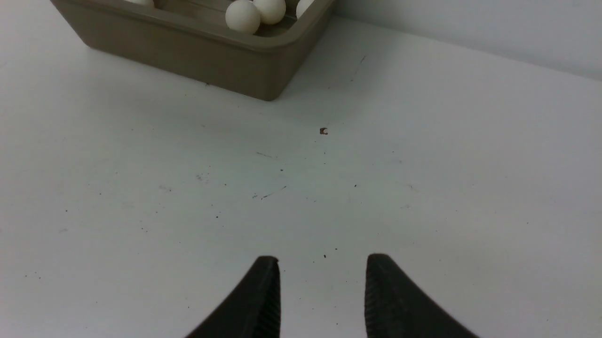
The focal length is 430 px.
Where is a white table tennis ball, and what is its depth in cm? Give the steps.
Location: (243, 18)
Edges: (225, 17), (260, 17)
Size in pixels = 260 - 225 = 35 px
Physical size: about 4.0 cm
Distance = focal length * physical size / size in pixels = 430 * 4.0 / 35 = 49.1 cm
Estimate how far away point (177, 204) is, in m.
0.357
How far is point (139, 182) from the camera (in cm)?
37.0
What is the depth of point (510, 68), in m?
0.493
